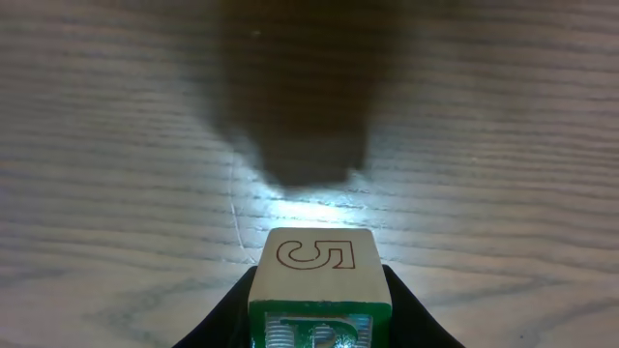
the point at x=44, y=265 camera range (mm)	135
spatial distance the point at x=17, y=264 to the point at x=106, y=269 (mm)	37
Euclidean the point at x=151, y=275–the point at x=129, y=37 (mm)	99
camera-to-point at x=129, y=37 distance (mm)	93
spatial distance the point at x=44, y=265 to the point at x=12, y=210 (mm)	29
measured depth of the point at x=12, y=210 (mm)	121
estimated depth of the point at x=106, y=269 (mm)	136
